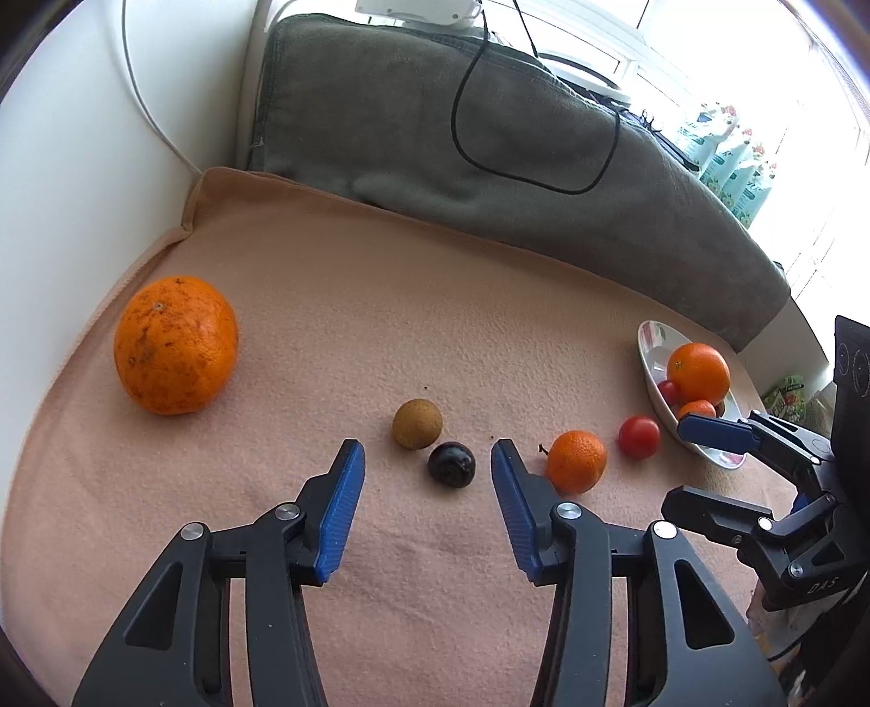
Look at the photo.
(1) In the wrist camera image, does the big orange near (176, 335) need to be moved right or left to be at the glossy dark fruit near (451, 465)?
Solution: right
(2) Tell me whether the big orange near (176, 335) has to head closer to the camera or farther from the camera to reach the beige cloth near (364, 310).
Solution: farther
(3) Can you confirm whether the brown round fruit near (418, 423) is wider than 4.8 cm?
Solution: No.
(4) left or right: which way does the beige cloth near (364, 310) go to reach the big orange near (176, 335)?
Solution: left
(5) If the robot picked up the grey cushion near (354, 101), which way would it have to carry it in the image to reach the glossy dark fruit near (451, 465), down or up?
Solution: down
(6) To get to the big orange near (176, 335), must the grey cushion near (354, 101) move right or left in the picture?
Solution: left
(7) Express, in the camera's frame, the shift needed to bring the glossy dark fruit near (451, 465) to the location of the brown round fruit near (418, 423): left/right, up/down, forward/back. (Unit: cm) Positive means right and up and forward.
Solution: [-1.6, +2.0, +0.6]
